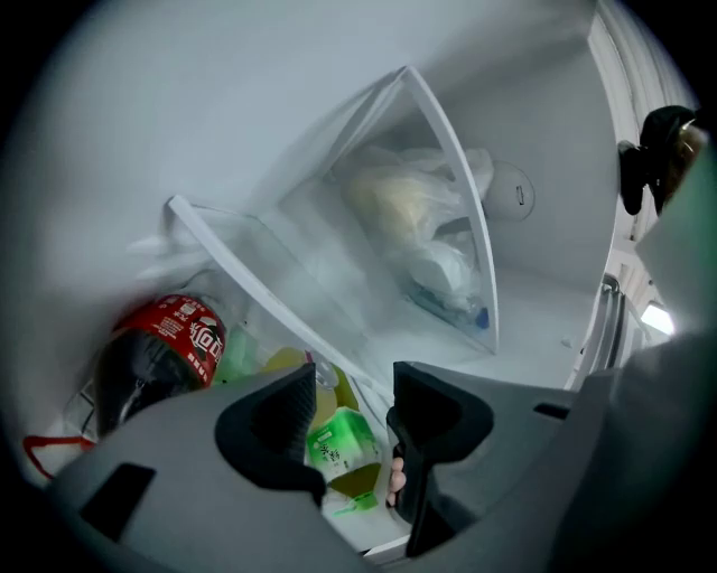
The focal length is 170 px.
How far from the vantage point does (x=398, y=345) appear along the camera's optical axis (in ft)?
1.320

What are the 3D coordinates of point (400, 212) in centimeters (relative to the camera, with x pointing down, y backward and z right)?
(-10.6, -23.1, 6.1)

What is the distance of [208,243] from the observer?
66 mm

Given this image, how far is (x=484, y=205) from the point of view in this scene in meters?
0.279

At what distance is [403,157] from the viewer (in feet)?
0.792

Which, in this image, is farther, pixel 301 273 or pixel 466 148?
pixel 301 273

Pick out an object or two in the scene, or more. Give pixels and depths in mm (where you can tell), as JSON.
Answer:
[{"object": "plastic bag", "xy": [413, 236], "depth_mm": 249}, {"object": "cola bottle", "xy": [158, 348]}]

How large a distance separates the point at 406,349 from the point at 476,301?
0.629ft

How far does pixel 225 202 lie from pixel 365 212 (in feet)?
0.792

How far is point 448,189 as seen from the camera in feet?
0.750

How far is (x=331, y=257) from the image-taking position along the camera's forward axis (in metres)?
0.372

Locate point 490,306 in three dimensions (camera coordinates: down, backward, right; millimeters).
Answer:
(28, -191, 175)

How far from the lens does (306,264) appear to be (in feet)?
1.162

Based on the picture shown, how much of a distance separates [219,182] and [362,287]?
1.193ft

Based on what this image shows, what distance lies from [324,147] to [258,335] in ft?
1.281

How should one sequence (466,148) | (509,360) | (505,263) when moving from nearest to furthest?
(466,148) → (509,360) → (505,263)

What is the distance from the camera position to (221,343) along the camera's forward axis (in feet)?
0.524

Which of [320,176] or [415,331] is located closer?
[320,176]
